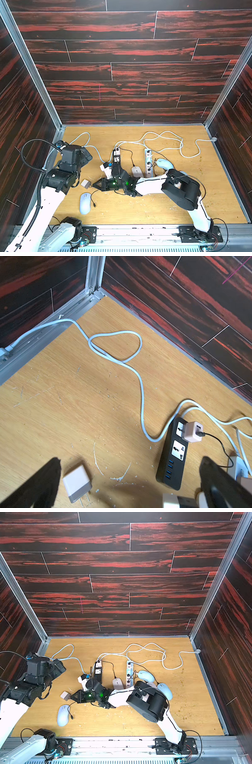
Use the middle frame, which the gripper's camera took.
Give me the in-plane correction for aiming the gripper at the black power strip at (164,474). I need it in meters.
right 0.084 m, then down 0.225 m
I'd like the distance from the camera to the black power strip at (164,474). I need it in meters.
0.318 m
